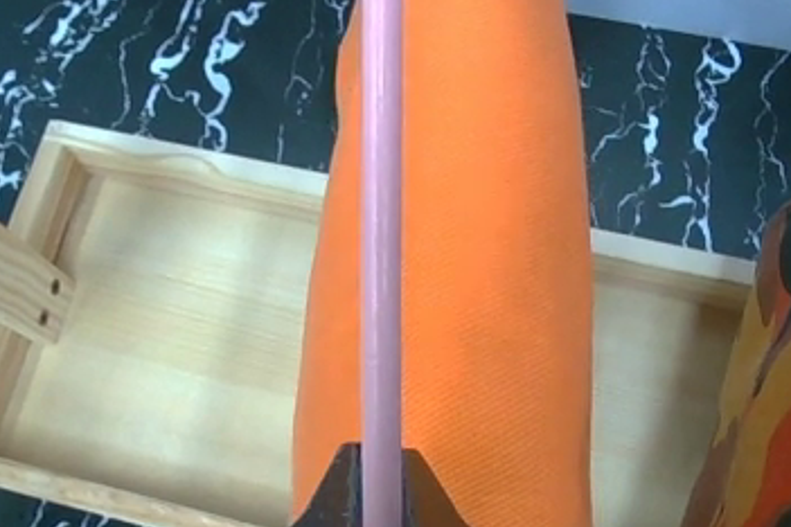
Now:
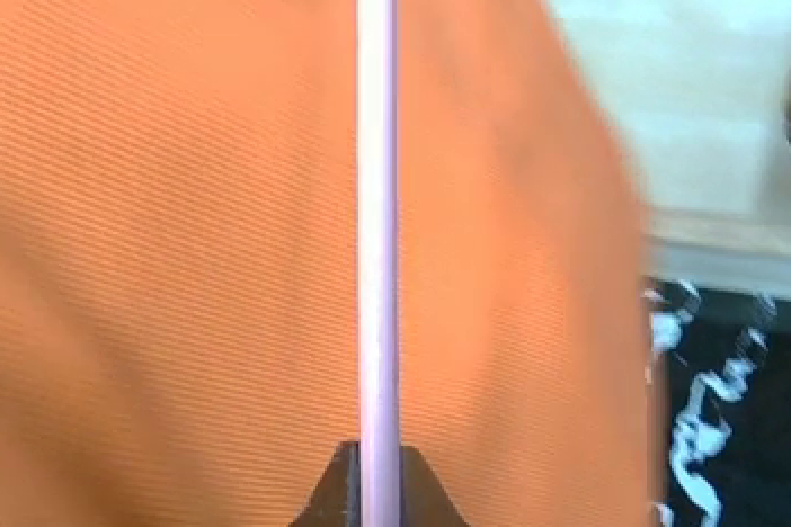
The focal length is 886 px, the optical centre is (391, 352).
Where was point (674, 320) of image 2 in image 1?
out of view
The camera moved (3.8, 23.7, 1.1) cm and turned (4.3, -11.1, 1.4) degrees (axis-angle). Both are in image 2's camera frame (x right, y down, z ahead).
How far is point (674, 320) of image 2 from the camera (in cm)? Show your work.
In image 1: out of view, so can't triangulate
Depth ≈ 46.5 cm
